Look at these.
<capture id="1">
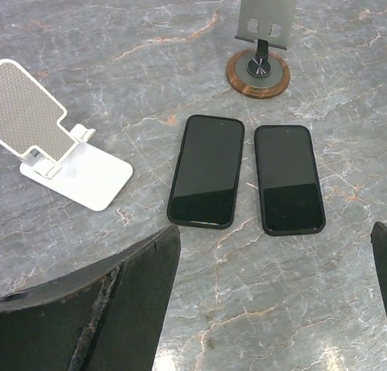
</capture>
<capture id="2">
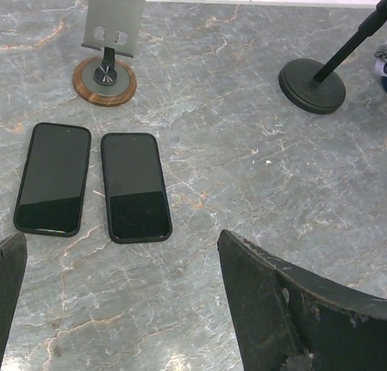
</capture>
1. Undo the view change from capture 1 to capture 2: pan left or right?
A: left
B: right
A
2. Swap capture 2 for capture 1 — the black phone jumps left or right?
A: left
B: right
B
